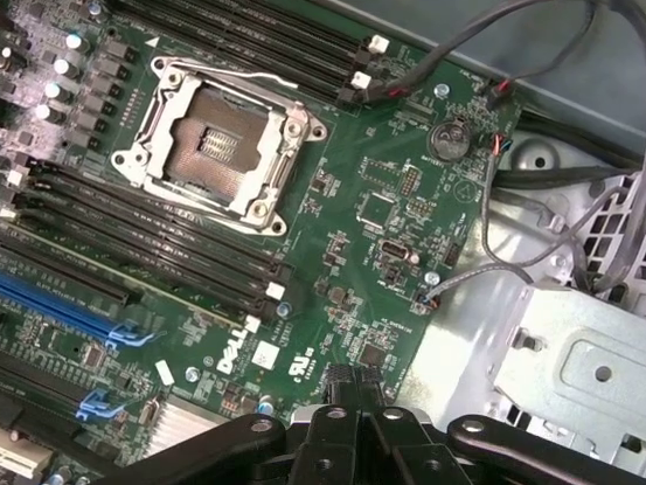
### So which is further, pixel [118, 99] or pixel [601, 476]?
pixel [118, 99]

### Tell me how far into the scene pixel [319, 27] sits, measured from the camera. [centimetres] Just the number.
24.4

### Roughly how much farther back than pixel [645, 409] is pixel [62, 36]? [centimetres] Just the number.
8.3

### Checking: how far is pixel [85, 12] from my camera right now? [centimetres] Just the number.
25.0

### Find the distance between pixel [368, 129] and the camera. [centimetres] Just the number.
24.8

